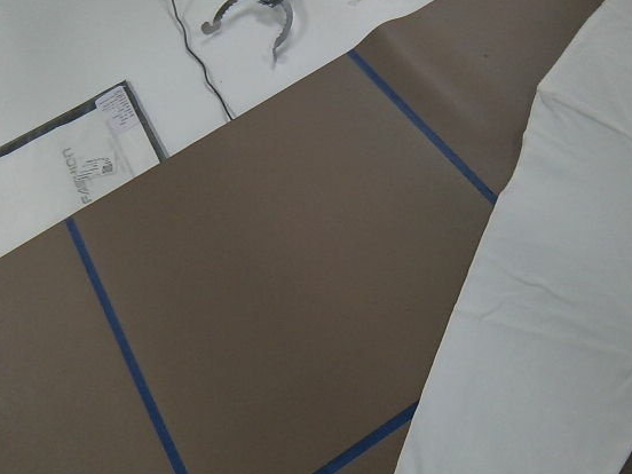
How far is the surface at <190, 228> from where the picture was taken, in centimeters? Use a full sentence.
The camera is separated from the surface at <190, 228> by 59.6 centimeters.
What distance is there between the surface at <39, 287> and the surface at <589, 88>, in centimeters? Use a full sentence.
The actual distance between the surface at <39, 287> and the surface at <589, 88> is close to 65.3 centimeters.
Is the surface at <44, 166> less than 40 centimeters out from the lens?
no
